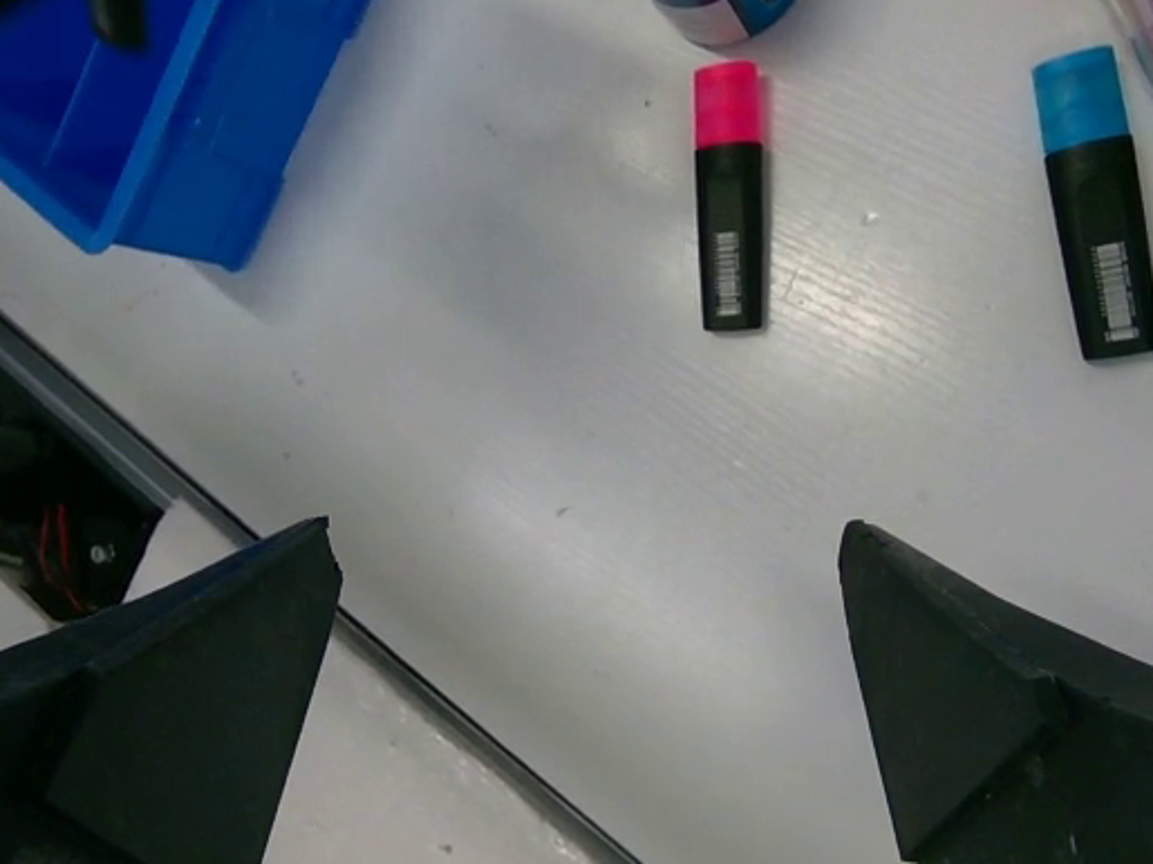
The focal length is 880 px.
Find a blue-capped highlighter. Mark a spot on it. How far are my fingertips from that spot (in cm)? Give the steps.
Where the fingertips would meet: pixel (584, 543), depth ≈ 14.9 cm
Blue-capped highlighter: pixel (1095, 184), depth ≈ 29.4 cm
Forward = object depth − fingertip depth = 29.4 − 14.9 = 14.5 cm
Right of the fingertips ≈ 16.7 cm
Down from the fingertips ≈ -10.2 cm
Straight-line distance = √(forward² + right² + down²) = √(14.5² + 16.7² + (-10.2)²) = 24.4 cm
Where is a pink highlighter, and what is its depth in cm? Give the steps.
Pixel: (726, 88)
Edges: (728, 63), (734, 329)
Apparent size = √((734 − 728)² + (329 − 63)²) = 266 px
Physical size ≈ 10.5 cm
Depth = focal length × physical size ÷ apparent size = 880 × 10.5 ÷ 266 = 34.7 cm
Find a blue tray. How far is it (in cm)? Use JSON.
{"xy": [155, 151], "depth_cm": 37.8}
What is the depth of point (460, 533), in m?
0.412
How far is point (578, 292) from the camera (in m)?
0.388
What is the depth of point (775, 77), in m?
0.352
